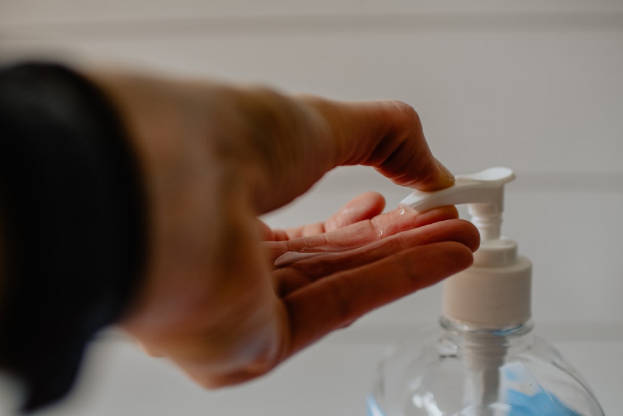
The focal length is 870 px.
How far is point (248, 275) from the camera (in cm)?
20.2
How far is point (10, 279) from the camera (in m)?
0.169
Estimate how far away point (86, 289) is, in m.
0.175
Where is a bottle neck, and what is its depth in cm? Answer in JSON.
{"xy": [483, 331], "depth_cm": 28.9}
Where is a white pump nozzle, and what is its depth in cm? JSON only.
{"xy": [493, 259], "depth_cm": 27.5}
